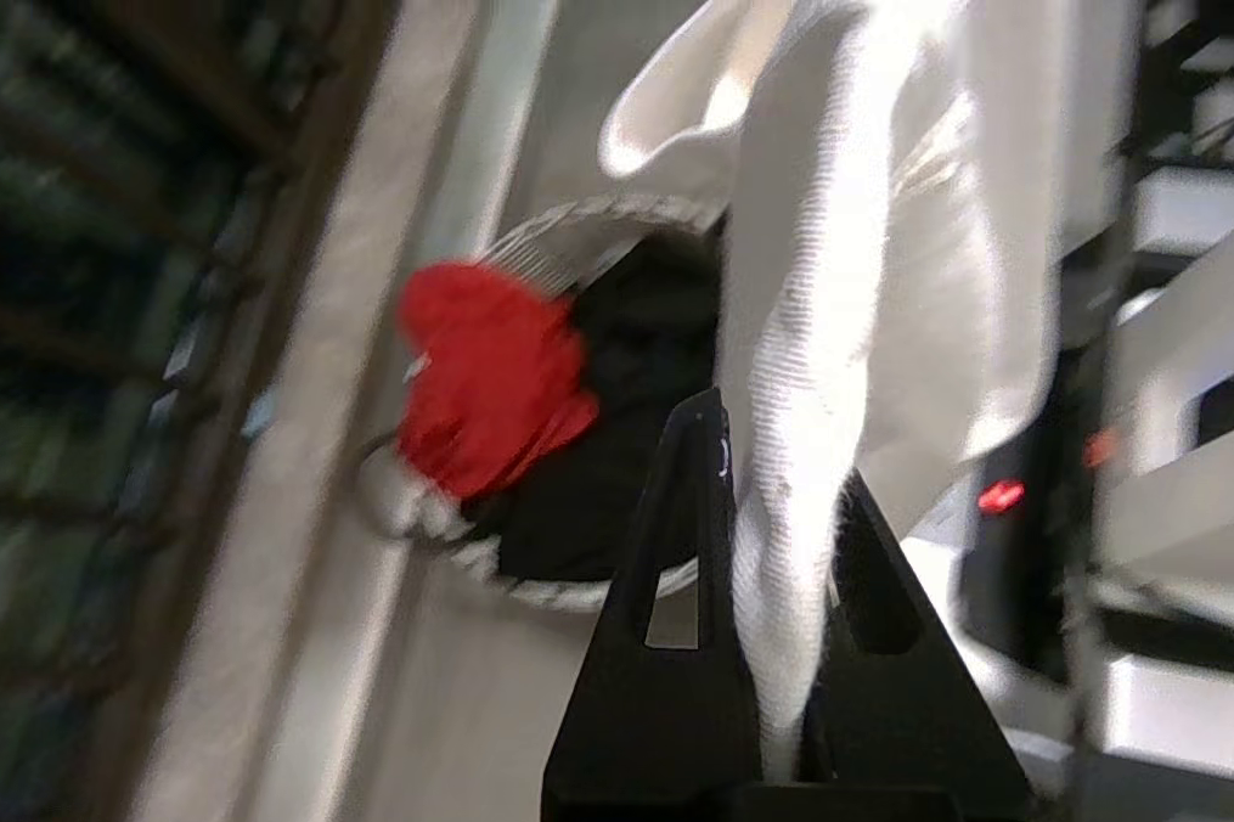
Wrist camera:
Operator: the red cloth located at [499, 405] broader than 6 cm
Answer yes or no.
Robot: yes
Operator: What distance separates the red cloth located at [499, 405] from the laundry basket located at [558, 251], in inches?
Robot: about 6.7 in
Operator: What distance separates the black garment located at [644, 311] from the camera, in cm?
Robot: about 66.2 cm
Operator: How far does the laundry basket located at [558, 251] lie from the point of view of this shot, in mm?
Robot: about 721 mm
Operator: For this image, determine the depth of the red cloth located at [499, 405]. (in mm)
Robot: about 641 mm
